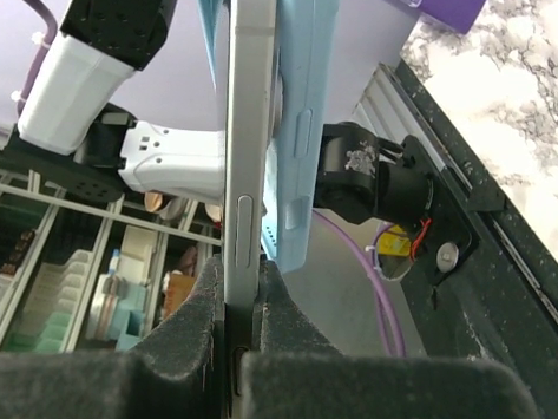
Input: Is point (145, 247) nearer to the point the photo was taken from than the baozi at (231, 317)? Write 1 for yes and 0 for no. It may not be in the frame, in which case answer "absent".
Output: absent
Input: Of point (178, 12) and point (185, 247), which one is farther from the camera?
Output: point (185, 247)
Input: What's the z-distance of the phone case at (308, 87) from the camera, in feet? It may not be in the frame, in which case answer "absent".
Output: about 0.3 feet
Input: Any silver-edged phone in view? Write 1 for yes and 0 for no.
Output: 1
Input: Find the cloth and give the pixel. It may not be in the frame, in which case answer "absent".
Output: absent
